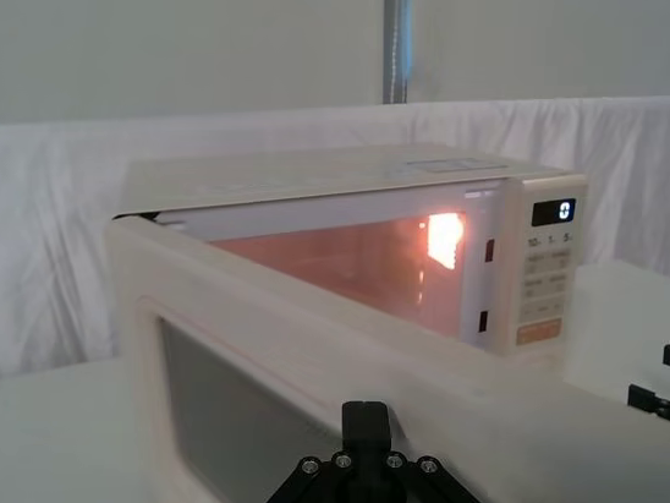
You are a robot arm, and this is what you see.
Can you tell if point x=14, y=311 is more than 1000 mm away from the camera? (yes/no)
No.
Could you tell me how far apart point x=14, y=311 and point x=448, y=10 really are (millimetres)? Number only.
958
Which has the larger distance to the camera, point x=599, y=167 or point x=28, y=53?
point x=599, y=167
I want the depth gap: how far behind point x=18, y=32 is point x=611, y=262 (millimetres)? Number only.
190
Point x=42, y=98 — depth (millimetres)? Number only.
809
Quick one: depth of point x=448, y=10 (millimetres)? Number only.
1002
